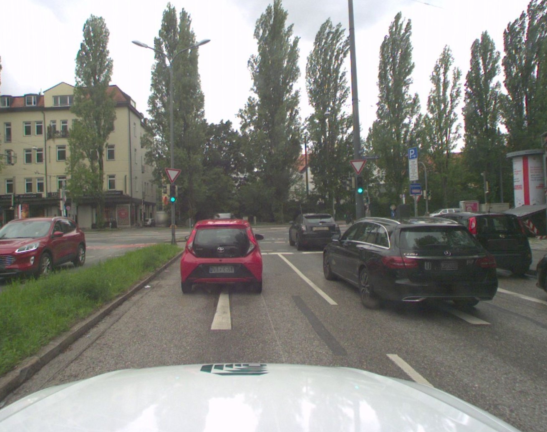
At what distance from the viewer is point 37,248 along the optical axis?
9.90 meters

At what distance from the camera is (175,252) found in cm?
1379

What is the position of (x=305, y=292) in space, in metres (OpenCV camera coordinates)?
(0.56, 1.46, 7.97)

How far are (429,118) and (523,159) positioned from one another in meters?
41.9

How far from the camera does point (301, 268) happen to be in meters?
11.5

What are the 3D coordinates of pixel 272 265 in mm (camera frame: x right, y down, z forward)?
(-112, 1456, 12074)

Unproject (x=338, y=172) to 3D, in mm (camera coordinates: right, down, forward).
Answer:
(8775, -6179, 58643)

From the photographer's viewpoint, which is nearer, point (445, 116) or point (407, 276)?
point (407, 276)

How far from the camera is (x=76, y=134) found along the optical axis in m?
47.7

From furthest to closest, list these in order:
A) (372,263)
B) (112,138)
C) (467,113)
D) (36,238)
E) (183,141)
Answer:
(467,113)
(112,138)
(183,141)
(36,238)
(372,263)

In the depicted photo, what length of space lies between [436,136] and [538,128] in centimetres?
1277

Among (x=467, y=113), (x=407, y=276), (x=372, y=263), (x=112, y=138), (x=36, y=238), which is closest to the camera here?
(x=407, y=276)

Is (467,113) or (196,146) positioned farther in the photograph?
(467,113)

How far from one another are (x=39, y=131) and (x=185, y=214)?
1135 inches

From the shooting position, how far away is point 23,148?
182 ft

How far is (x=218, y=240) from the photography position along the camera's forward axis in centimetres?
782

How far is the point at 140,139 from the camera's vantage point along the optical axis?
6393cm

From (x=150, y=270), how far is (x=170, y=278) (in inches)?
23.8

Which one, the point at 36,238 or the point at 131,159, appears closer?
the point at 36,238

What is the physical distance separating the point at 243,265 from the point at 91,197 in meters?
48.7

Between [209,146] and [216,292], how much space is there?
208 feet

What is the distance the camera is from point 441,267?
6011 millimetres

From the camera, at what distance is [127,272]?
878 cm
